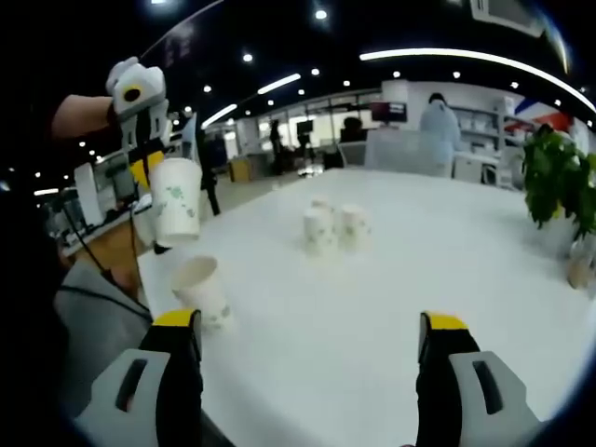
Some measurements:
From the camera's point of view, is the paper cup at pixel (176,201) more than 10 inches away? no
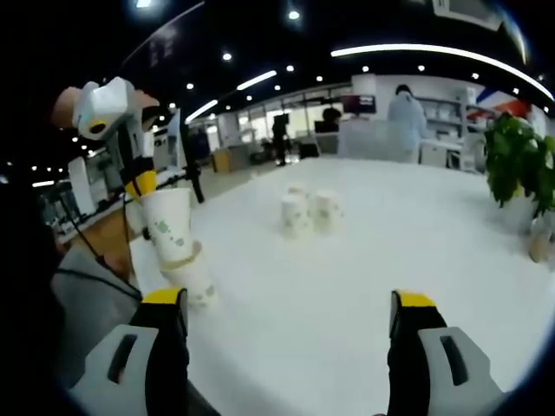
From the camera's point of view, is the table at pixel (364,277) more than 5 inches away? yes
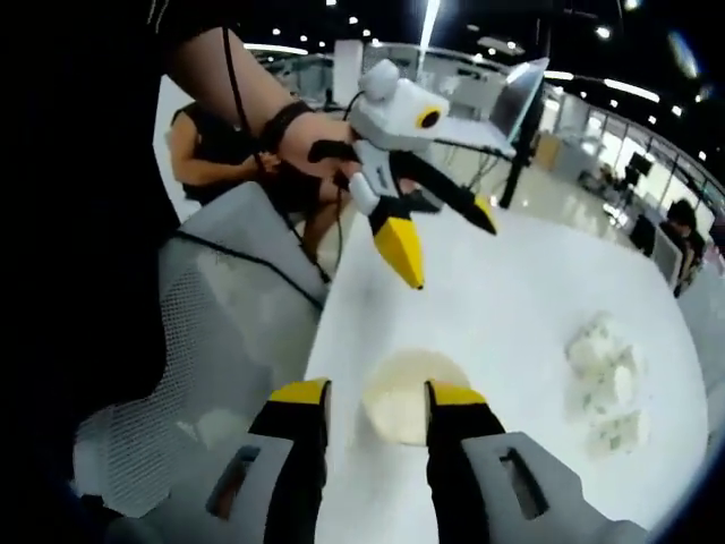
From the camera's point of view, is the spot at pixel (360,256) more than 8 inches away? yes
